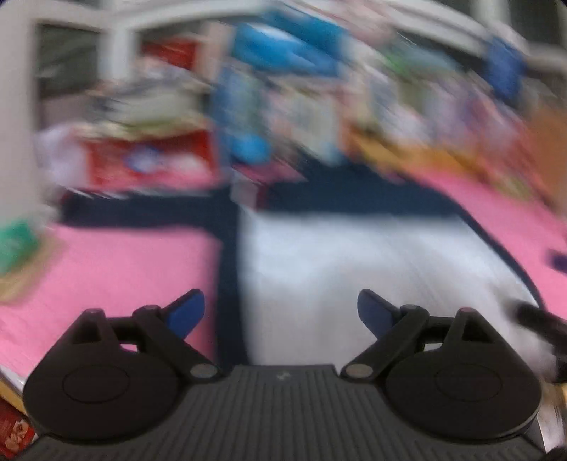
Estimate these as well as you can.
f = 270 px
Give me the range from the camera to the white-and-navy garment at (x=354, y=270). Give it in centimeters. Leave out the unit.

30.4

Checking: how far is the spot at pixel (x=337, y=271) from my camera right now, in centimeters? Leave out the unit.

30.2

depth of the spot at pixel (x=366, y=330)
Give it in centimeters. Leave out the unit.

22.4

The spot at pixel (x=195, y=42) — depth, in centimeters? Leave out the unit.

48.9

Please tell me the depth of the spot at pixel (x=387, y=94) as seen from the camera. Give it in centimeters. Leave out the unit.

64.3

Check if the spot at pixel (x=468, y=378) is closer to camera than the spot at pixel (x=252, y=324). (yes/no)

Yes

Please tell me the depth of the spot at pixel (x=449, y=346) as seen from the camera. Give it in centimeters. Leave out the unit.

6.3

